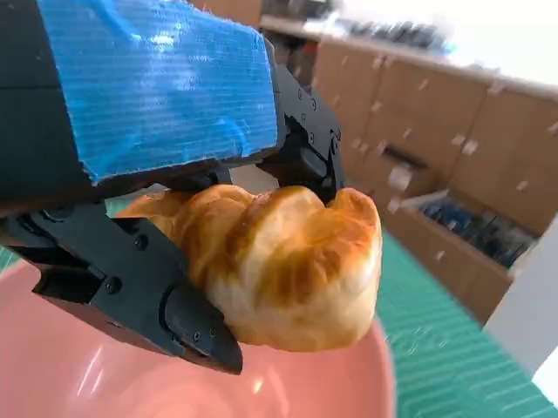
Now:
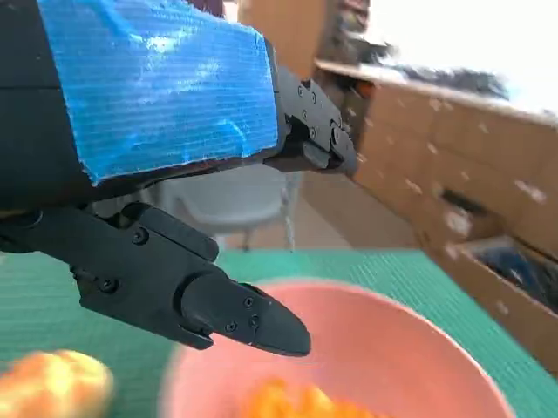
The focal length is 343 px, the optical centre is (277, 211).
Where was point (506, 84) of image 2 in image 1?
[448, 38]
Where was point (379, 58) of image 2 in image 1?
[325, 14]
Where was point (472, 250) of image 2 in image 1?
[411, 203]
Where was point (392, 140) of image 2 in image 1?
[339, 99]
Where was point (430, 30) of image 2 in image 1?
out of view
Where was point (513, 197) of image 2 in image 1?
[451, 151]
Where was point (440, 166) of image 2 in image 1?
[385, 124]
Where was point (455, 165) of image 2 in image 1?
[398, 122]
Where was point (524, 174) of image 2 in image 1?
[461, 128]
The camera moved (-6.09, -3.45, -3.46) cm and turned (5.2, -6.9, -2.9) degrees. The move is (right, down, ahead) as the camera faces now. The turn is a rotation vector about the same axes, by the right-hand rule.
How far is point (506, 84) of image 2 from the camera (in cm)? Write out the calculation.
Same point in image 1: (448, 38)
Lens distortion: small
Corrected for the turn = (448, 38) rotated by (-5.2, 6.9, 2.9) degrees = (503, 75)
Disparity in y = 75 - 84 = -9 px, too small to triangulate
Depth ≈ 189.3 cm
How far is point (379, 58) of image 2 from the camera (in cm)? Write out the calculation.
Same point in image 1: (325, 14)
Lens distortion: small
Corrected for the turn = (325, 14) rotated by (-5.2, 6.9, 2.9) degrees = (374, 53)
Disparity in x = 374 - 379 = -5 px, too small to triangulate
Depth ≈ 276.2 cm
